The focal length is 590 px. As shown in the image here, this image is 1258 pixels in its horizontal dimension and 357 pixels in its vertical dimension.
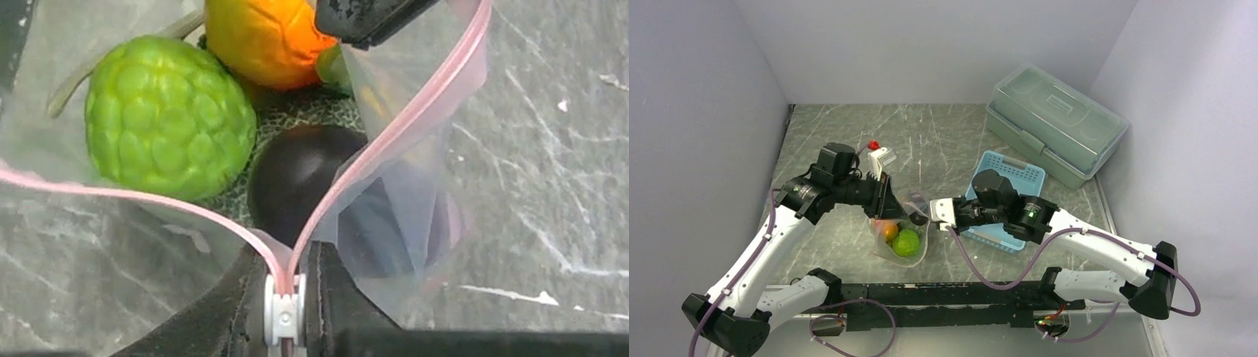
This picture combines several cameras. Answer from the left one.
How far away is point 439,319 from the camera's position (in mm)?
437

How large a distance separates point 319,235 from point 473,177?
14.15 inches

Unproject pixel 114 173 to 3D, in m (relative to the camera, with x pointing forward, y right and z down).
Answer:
(0.236, -0.080, -0.002)

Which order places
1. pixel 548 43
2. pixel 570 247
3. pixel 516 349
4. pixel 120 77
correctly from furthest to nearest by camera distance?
pixel 548 43, pixel 570 247, pixel 120 77, pixel 516 349

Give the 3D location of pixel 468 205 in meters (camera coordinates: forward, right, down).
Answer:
(0.469, 0.123, 0.021)

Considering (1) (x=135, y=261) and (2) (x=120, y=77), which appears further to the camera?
(1) (x=135, y=261)

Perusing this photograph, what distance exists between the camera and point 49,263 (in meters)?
0.335

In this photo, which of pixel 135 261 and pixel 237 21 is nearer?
pixel 237 21

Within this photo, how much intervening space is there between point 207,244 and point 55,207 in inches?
3.63

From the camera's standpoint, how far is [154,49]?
23.9 centimetres

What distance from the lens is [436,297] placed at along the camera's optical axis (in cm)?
44.0

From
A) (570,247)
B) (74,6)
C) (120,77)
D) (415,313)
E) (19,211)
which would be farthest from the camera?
(570,247)

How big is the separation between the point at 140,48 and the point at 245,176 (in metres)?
0.069

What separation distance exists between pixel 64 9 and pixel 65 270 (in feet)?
0.520

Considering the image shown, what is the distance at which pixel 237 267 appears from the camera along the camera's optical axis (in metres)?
0.124

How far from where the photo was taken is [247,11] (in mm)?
235

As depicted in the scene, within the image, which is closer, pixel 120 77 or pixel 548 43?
pixel 120 77

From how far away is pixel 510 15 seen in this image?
53.3 centimetres

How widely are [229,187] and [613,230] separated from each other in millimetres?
417

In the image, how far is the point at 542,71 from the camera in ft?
1.758

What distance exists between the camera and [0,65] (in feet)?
1.110

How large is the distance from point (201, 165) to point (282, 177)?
3.4 centimetres

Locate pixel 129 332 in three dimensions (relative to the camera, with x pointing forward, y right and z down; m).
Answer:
(0.345, -0.109, 0.090)
